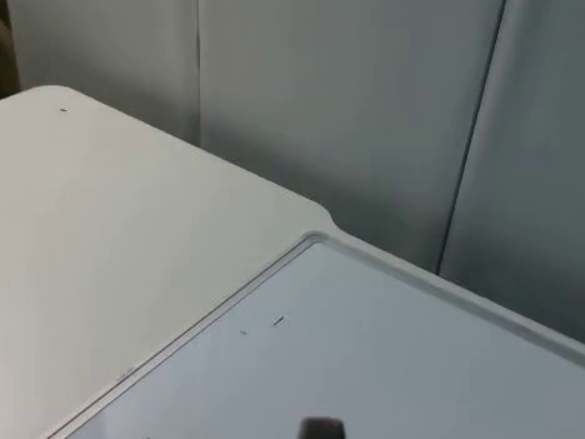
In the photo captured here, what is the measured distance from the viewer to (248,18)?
93.0 centimetres

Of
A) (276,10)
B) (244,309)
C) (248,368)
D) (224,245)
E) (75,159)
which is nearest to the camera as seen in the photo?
(248,368)

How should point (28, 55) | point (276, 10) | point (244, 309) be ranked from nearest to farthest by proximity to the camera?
point (244, 309)
point (276, 10)
point (28, 55)

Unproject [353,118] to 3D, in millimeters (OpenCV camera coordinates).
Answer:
(71, -118, 896)

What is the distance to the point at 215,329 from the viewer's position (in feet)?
2.37

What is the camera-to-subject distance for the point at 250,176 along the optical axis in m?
0.97

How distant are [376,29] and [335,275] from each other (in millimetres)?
266

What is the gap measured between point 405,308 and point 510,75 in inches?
9.85

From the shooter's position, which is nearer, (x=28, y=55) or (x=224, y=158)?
(x=224, y=158)

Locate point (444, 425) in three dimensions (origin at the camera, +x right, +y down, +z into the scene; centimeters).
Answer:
(13.0, 17.7, 64.4)

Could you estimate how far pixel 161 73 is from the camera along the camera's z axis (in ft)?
3.50

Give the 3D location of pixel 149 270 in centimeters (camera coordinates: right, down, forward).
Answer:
(-14.9, 5.4, 79.7)

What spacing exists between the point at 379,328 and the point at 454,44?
11.58 inches

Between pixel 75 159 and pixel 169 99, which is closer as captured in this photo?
pixel 75 159

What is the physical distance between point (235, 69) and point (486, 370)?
49.8 cm

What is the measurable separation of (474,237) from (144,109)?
1.729 ft

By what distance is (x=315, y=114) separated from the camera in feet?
3.05

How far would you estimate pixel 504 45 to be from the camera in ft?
2.44

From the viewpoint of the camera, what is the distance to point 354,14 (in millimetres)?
836

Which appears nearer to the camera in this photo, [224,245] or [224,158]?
[224,245]

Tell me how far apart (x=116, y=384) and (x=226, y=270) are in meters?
0.19

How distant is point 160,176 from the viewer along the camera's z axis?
950 millimetres

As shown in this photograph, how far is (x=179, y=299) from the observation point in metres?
0.76
